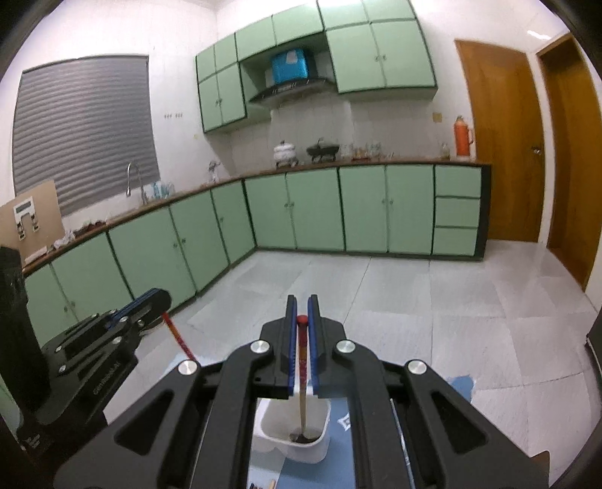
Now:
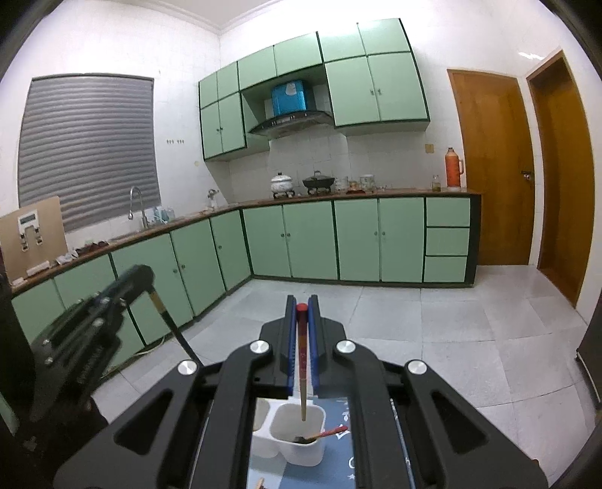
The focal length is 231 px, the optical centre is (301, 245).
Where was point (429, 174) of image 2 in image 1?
[438, 142]
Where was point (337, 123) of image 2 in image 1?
[340, 90]
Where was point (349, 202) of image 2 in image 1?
[355, 170]
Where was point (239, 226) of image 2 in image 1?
[242, 197]
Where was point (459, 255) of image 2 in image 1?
[469, 226]
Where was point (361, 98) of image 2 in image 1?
[365, 64]
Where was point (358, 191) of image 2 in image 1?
[364, 159]
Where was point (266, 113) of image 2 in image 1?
[267, 82]
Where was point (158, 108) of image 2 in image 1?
[154, 84]
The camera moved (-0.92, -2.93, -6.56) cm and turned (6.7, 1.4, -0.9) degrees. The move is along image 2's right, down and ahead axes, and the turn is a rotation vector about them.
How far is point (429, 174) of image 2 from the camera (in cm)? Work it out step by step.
In image 1: (438, 142)
Lens distortion: too large to triangulate
Depth by eye ≈ 188.1 cm
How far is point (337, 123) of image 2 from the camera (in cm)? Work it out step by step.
In image 1: (340, 90)
Lens distortion: too large to triangulate
Depth by eye ≈ 168.6 cm
